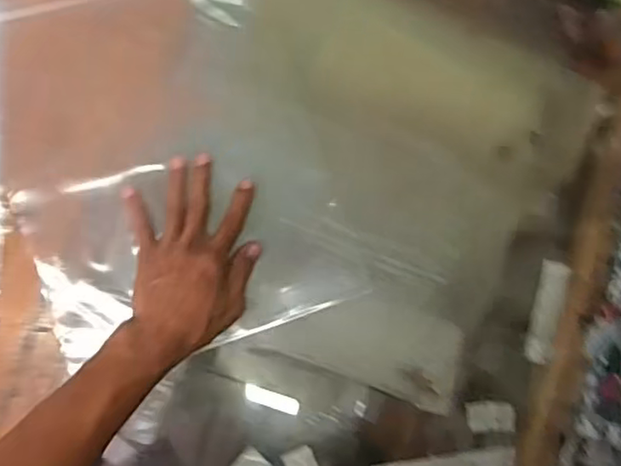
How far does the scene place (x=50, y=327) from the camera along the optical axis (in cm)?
52.8

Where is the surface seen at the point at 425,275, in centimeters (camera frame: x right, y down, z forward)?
(11.0, 4.1, 59.8)

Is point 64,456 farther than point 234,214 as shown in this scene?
No

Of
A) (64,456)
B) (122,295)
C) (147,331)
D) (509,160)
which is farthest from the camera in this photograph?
(509,160)

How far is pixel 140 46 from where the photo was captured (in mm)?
584

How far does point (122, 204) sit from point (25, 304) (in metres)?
0.12

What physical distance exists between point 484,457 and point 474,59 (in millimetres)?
394

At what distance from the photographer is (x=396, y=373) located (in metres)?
0.58

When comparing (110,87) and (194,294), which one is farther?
(110,87)

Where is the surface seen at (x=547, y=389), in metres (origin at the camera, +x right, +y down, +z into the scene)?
(0.229, 0.152, 0.600)

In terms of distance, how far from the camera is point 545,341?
616mm

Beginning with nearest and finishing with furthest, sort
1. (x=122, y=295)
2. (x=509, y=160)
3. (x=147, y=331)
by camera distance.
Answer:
(x=147, y=331) < (x=122, y=295) < (x=509, y=160)

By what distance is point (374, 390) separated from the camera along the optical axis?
1.891 ft

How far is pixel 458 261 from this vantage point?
1.999ft

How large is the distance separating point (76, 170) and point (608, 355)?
1.778ft

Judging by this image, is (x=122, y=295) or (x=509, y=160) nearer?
(x=122, y=295)

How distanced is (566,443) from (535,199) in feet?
0.80

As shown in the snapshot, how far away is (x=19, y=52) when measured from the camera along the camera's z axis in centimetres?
55.2

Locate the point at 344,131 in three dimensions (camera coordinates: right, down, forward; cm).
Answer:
(3.3, -9.9, 61.7)

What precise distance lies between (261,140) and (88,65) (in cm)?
17.3

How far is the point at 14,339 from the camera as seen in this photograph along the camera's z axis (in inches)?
20.40

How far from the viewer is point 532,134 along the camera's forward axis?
0.64m

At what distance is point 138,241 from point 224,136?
5.22 inches
